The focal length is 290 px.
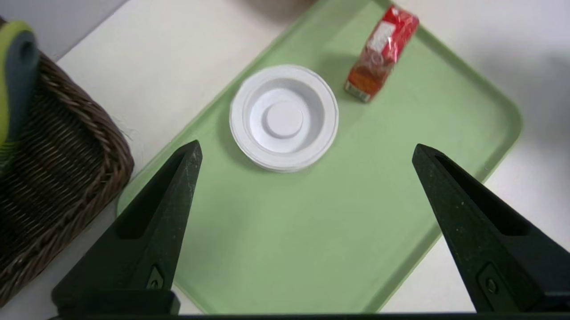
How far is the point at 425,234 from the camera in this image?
0.982 feet

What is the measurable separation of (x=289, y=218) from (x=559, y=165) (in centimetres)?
30.4

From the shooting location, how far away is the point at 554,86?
0.328 meters

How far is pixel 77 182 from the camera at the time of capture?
291mm

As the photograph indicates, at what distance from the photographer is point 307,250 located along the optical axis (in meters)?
0.296

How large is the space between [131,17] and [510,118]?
0.453 metres

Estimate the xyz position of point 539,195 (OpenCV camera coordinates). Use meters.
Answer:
(0.278, 0.036, 0.309)

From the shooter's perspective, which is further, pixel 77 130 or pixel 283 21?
pixel 283 21

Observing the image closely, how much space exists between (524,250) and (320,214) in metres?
0.235

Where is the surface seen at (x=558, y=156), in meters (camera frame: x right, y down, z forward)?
(0.304, -0.006, 0.315)

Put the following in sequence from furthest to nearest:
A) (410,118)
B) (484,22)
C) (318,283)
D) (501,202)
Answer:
1. (484,22)
2. (410,118)
3. (318,283)
4. (501,202)

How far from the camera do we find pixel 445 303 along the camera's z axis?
0.291 m

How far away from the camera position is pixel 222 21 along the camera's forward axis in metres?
0.336

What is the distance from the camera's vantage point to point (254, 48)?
329 mm

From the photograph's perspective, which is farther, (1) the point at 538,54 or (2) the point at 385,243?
(1) the point at 538,54

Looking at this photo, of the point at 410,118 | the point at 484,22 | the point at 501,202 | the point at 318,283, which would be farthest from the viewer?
the point at 484,22

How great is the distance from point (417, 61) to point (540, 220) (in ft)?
0.716

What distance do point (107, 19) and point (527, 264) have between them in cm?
42.3

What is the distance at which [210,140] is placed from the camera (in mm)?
312

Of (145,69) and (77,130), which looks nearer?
(77,130)

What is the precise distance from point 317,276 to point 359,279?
43 mm

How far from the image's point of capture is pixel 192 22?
337mm

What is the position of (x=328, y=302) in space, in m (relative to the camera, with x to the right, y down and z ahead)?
(0.044, 0.142, 0.288)
